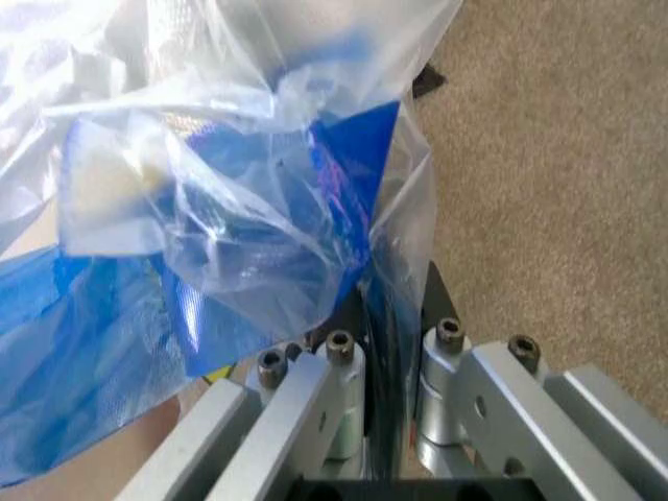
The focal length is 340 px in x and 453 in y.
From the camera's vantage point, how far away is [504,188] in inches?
14.92

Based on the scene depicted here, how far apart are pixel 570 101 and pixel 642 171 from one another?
0.086m

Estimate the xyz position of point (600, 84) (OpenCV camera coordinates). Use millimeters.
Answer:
(276, -131, 340)

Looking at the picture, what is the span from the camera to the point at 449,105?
1.422ft

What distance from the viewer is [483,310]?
36.9 cm

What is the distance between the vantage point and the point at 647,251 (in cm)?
29.2

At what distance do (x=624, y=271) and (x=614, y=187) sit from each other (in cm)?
6.3

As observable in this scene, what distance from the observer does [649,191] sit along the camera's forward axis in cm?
30.0

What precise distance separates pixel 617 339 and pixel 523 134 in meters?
0.181

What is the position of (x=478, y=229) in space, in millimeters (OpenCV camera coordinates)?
(171, -22, 388)

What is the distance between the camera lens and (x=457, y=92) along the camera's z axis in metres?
0.430

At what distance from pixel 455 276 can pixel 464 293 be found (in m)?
0.019

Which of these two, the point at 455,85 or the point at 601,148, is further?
the point at 455,85

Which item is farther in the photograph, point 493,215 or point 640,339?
point 493,215

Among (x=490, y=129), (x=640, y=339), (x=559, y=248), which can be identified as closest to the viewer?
(x=640, y=339)

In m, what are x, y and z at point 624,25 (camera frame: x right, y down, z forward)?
(0.297, -0.173, 0.336)

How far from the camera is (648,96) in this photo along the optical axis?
1.033 ft

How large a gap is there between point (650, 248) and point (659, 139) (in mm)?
79

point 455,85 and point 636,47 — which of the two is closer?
point 636,47

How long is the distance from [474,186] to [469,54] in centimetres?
13.4

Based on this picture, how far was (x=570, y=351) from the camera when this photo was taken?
31.5cm

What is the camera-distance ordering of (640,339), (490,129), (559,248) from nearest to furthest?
1. (640,339)
2. (559,248)
3. (490,129)

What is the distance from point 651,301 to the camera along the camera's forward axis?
0.933ft
